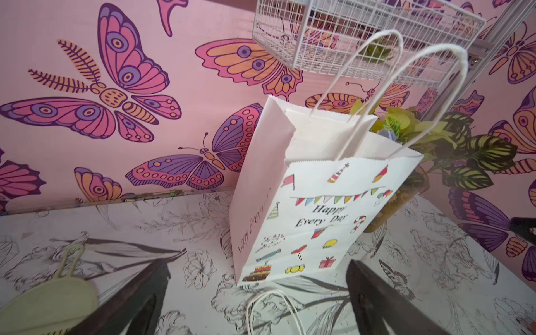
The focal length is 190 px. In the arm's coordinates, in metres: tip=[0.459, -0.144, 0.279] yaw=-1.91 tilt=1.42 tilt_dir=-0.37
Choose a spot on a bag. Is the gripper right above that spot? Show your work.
Bag: pixel (322, 172)
Spot straight below the gripper: below the image
Offset right in the image ≈ 0.068 m
Offset up in the image ≈ 0.104 m
Image right, in the arm's axes = (cos(yaw), sin(yaw)) = (cos(-1.91), sin(-1.91)) = (-0.333, -0.943)
Image up, in the arm's axes = (-sin(yaw), cos(yaw)) = (0.943, -0.333)
Move = offset right × image right + offset up × image up = 0.068 × (-0.333, -0.943) + 0.104 × (0.943, -0.333) = (0.075, -0.099) m
Target = tip + move = (0.459, -0.144) + (0.075, -0.099) = (0.534, -0.243) m
Length of the move = √(0.075² + (-0.099)²) = 0.124 m
Lined up (within 0.02 m)? 0.124 ≥ 0.02, so no
